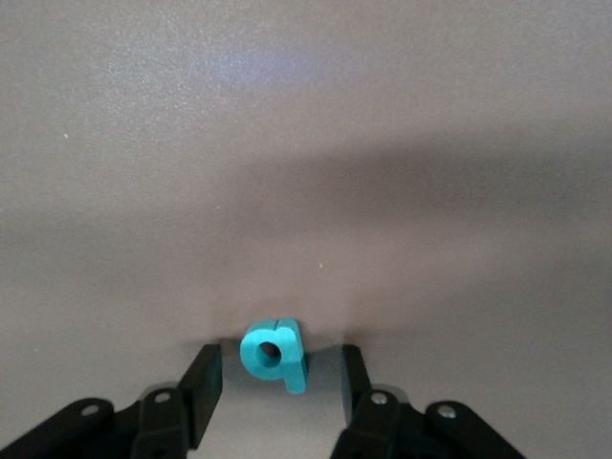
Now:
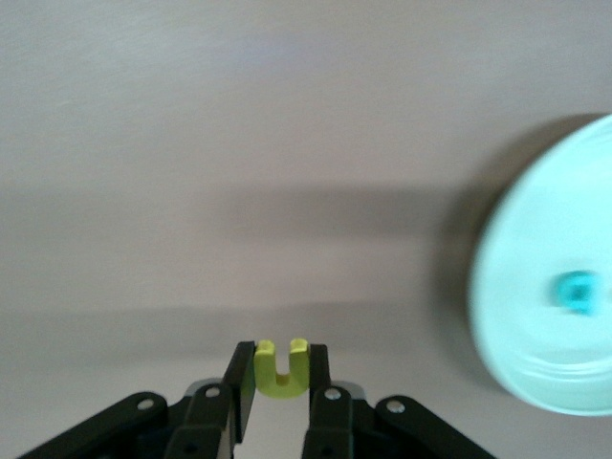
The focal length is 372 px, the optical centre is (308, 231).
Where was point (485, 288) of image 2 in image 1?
out of view
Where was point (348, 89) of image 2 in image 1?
[454, 30]
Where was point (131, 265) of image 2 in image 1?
[182, 336]
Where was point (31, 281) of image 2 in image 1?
[72, 367]
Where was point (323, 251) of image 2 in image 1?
[444, 288]
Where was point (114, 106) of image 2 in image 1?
[122, 131]
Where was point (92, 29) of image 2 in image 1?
[76, 32]
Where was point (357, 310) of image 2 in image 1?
[507, 367]
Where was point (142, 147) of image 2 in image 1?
[168, 180]
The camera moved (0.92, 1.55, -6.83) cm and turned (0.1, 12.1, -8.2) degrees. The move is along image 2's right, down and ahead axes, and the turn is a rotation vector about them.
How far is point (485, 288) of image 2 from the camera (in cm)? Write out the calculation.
In image 1: out of view, so can't triangulate
Depth by eye ≈ 21.5 cm
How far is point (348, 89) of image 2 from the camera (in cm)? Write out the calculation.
In image 1: (454, 30)
Lens distortion: small
Corrected for the turn = (454, 30) rotated by (-0.1, -12.1, 8.2) degrees = (394, 60)
Disparity in x = 394 - 348 = 46 px
Pixels from centre = 394 - 308 = 86 px
Depth = (focal length * move right - pixels from centre * move ahead) / disparity = (372 * 0.92 - 86 * (-6.83)) / 46 = (342.24 - (-587.38)) / 46 = 929.62 / 46 = 20.2 cm
